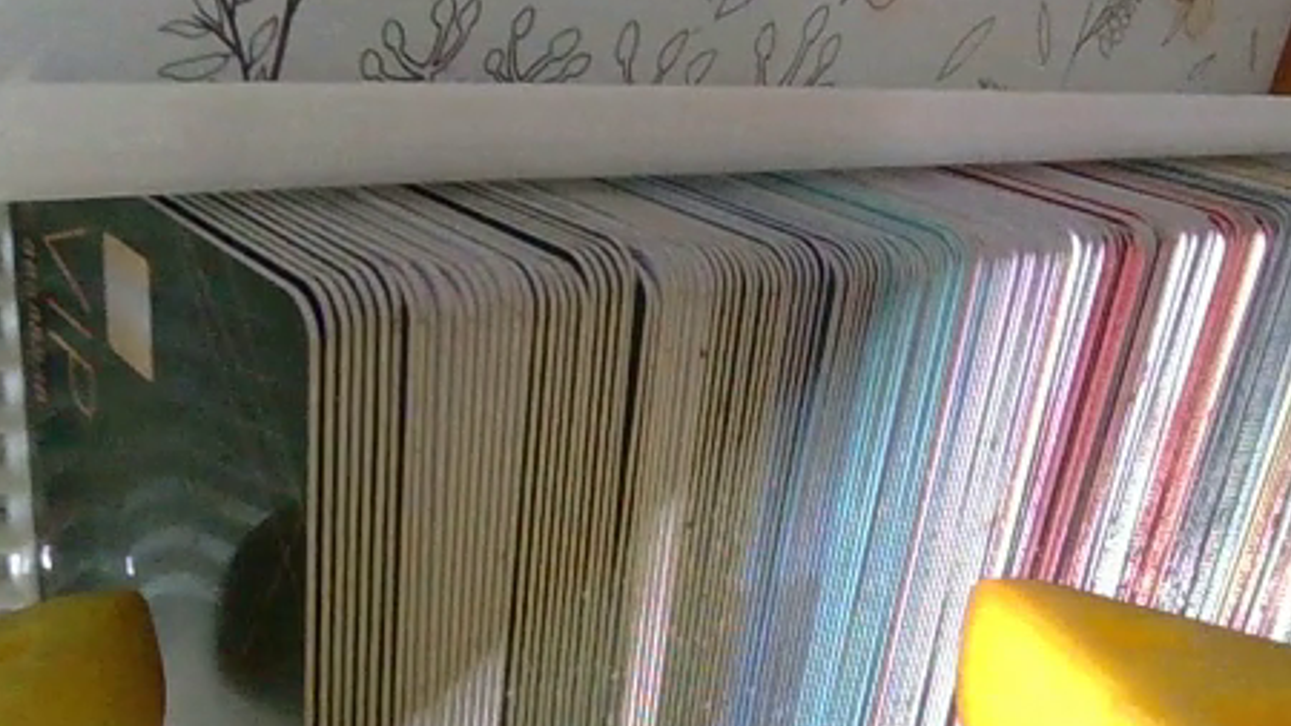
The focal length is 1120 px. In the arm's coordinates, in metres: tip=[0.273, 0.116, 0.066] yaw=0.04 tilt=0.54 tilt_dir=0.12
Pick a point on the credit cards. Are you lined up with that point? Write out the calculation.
Credit cards: at (770, 472)
Spot straight below the gripper: (561, 638)
Gap right in the picture ≈ 0.020 m
Gap up in the picture ≈ 0.010 m
Picture right, in the arm's axes = (cos(yaw), sin(yaw)) = (cos(0.04), sin(0.04)) = (0.999, 0.040)
Picture up, in the arm's axes = (-sin(yaw), cos(yaw)) = (-0.040, 0.999)
Move = gap right × picture right + gap up × picture up = 0.020 × (0.999, 0.040) + 0.010 × (-0.040, 0.999) = (0.020, 0.011) m
Goal = tip + move = (0.273, 0.116) + (0.020, 0.011) = (0.293, 0.127) m
Distance to move = √(0.020² + 0.011²) = 0.023 m
Lined up (within 0.02 m)? 0.023 ≥ 0.02, so no
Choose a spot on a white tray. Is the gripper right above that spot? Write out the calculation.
White tray: at (196, 142)
Spot straight below the gripper: (561, 638)
Gap right in the picture ≈ -0.020 m
Gap up in the picture ≈ 0.044 m
Picture right, in the arm's axes = (cos(yaw), sin(yaw)) = (cos(0.04), sin(0.04)) = (0.999, 0.040)
Picture up, in the arm's axes = (-sin(yaw), cos(yaw)) = (-0.040, 0.999)
Move = gap right × picture right + gap up × picture up = -0.020 × (0.999, 0.040) + 0.044 × (-0.040, 0.999) = (-0.022, 0.043) m
Goal = tip + move = (0.273, 0.116) + (-0.022, 0.043) = (0.251, 0.159) m
Distance to move = √((-0.022)² + 0.043²) = 0.048 m
Lined up (within 0.02 m)? 0.048 ≥ 0.02, so no
